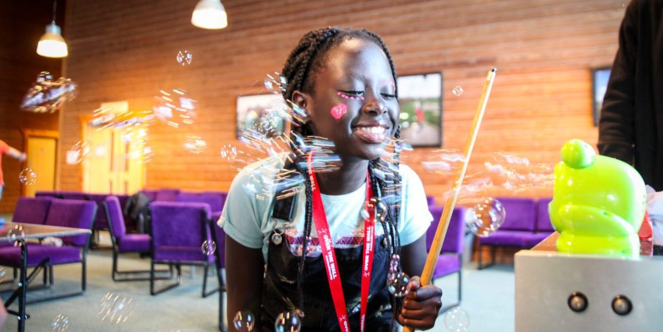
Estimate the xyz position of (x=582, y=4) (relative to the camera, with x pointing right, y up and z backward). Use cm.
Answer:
(267, 172, -515)

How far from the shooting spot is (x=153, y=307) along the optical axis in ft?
12.0

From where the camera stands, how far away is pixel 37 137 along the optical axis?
824cm

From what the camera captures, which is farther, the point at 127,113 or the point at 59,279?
the point at 59,279

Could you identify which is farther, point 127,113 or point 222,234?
point 222,234

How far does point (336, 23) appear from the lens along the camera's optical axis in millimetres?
6551

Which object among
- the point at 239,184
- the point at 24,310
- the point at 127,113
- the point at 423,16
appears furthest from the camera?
the point at 423,16

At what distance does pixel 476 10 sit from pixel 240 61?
3.33m

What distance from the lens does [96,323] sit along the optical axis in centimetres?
324

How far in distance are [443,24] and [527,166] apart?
1.99 meters

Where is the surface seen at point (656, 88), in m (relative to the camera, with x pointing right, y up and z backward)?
(0.72, 0.17, -1.07)

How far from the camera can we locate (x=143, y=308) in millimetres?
3627

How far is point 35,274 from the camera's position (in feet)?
12.7

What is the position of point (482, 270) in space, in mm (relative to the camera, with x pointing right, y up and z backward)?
(1597, -1106, -5097)

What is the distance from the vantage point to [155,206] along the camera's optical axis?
12.2ft

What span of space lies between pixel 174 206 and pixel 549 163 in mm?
3868

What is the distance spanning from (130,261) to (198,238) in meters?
2.43

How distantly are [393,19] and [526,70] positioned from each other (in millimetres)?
1810

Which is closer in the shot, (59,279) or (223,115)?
(59,279)

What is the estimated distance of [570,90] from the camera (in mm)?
5237

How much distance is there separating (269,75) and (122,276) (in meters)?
4.30

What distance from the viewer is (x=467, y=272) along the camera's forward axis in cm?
507

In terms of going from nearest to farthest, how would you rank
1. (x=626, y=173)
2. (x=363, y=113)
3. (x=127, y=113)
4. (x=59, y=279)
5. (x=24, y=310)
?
(x=626, y=173) → (x=363, y=113) → (x=127, y=113) → (x=24, y=310) → (x=59, y=279)
